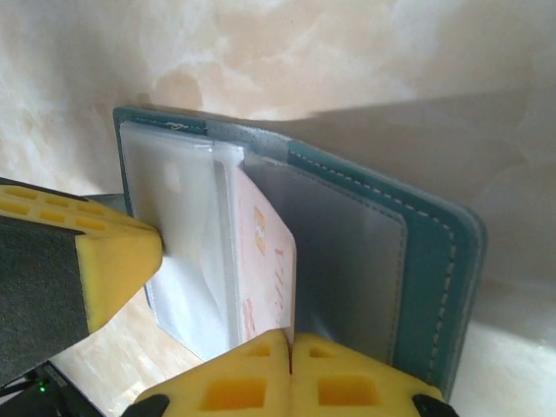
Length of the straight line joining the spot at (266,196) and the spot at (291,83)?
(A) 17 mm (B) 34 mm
B
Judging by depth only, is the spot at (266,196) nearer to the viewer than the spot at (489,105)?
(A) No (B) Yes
A
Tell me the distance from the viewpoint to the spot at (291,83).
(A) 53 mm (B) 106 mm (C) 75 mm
B
